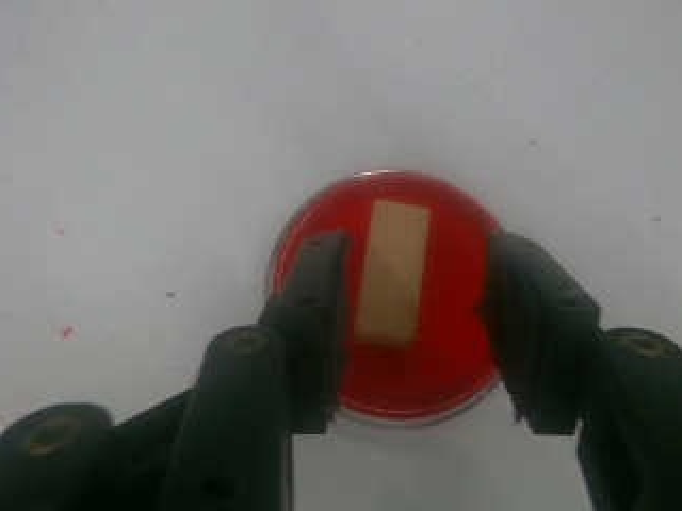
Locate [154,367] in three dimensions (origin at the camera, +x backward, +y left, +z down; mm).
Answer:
(-146, 57, 34)

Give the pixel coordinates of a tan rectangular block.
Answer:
[393, 273]

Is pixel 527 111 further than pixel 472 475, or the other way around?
pixel 527 111

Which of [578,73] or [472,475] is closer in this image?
[472,475]

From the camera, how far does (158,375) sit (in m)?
0.146

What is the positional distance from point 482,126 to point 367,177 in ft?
0.180

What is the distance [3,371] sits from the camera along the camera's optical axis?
147mm

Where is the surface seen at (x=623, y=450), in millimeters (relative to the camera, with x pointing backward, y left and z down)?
(-58, -37, 26)

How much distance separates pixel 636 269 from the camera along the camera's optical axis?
6.05 inches

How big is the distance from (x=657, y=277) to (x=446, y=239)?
0.079 meters

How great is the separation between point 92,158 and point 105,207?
0.019 metres

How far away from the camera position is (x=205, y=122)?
6.68 inches

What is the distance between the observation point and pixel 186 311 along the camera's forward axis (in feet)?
0.496

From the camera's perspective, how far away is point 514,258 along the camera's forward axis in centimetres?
9.0

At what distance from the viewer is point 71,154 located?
0.546ft

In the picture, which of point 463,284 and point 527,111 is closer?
point 463,284

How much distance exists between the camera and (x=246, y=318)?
0.150 meters

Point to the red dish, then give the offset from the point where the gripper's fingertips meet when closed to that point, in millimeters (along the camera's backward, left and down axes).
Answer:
(448,282), offset (-29, -15, 0)

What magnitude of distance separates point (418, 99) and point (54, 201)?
132 millimetres
